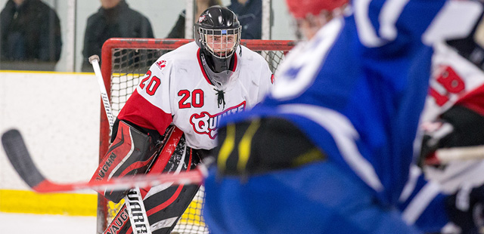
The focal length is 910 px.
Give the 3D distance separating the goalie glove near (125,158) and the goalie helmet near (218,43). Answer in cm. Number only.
77.0
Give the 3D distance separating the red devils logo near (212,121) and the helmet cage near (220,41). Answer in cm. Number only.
42.5
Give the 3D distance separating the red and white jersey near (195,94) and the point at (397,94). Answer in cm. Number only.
233.2
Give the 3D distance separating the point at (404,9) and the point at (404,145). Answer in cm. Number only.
38.2
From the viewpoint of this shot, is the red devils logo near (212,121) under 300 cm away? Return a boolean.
False
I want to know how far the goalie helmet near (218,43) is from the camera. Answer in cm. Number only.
478.5
